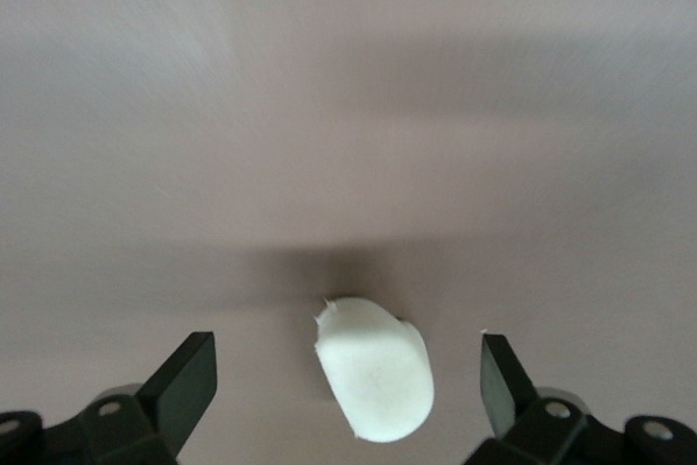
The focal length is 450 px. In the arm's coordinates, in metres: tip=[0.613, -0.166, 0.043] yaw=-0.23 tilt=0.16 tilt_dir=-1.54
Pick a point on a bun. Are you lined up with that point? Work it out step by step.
Bun: at (375, 367)
Spot straight below the gripper: (349, 328)
Gap right in the image ≈ 0.011 m
Gap up in the image ≈ -0.015 m
Image right, in the arm's axes = (cos(yaw), sin(yaw)) = (cos(-0.23), sin(-0.23)) = (0.974, -0.228)
Image up, in the arm's axes = (-sin(yaw), cos(yaw)) = (0.228, 0.974)
Move = gap right × image right + gap up × image up = 0.011 × (0.974, -0.228) + (-0.015) × (0.228, 0.974) = (0.007, -0.017) m
Goal = tip + move = (0.613, -0.166) + (0.007, -0.017) = (0.620, -0.183) m
Length of the move = √(0.007² + (-0.017)²) = 0.018 m
Lined up (within 0.02 m)? 0.018 < 0.02, so yes
